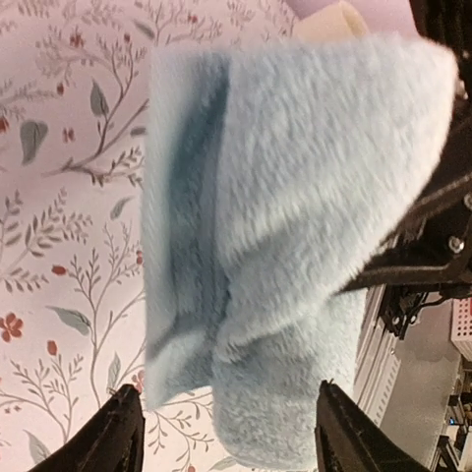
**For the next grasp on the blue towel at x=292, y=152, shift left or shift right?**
right

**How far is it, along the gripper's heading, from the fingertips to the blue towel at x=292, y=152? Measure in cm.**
~0.8cm

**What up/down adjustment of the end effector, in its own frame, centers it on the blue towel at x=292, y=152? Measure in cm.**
up 7.2cm

